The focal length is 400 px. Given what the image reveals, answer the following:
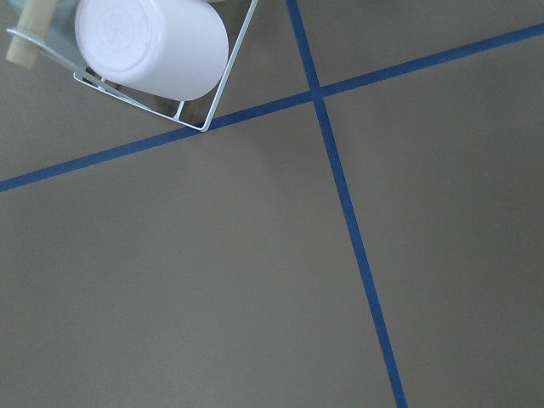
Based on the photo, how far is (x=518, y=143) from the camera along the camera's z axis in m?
0.365

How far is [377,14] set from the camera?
36.5 cm

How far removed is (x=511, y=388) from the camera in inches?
14.82

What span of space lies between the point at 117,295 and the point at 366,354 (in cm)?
25.0

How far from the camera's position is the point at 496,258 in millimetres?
371

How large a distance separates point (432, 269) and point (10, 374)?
0.432m

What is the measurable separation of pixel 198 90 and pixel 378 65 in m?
0.179

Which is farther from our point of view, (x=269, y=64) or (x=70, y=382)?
(x=70, y=382)

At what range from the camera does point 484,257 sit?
371 mm

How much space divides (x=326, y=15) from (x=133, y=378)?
1.303ft

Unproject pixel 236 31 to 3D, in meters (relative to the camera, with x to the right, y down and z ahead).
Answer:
(-0.033, -0.164, 0.370)

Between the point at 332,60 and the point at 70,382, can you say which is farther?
the point at 70,382

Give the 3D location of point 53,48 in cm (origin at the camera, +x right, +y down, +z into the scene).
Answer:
(-12.6, -9.1, 22.7)

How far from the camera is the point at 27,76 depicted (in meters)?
0.383

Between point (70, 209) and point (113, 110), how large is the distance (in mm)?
105

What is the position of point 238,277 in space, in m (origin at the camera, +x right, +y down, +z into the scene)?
(-0.033, 0.069, 0.383)

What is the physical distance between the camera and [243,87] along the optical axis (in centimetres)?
37.4

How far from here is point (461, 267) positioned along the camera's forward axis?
0.373 metres

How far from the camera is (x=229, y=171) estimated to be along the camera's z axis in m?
0.378

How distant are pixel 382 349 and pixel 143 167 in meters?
0.290
